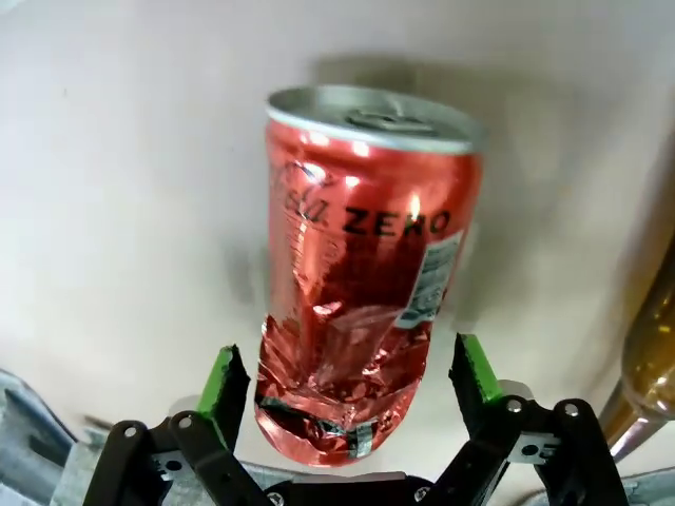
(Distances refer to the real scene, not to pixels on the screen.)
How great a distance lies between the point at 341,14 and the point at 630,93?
9.0 centimetres

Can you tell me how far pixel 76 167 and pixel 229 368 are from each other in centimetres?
10.4

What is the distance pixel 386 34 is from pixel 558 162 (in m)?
0.064

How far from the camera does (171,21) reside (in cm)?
9.5

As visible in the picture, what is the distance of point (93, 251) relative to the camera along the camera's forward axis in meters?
0.157

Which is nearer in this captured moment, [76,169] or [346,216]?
[346,216]

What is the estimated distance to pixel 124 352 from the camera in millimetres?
202

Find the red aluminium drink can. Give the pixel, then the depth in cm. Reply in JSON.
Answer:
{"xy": [364, 265], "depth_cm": 8.4}

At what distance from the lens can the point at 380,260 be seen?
0.084 m

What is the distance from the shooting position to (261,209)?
131 millimetres

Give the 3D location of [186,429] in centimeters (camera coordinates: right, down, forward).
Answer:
(-4.1, 4.5, 9.1)

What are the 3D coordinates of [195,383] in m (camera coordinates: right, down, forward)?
(-0.082, 0.071, 0.204)

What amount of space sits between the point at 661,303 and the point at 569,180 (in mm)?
60

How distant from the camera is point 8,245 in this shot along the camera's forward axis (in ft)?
0.553

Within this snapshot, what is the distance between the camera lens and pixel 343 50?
96 millimetres

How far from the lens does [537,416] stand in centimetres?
9.2

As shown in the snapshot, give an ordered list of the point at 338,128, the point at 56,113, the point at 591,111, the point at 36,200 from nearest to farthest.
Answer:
the point at 338,128 < the point at 591,111 < the point at 56,113 < the point at 36,200
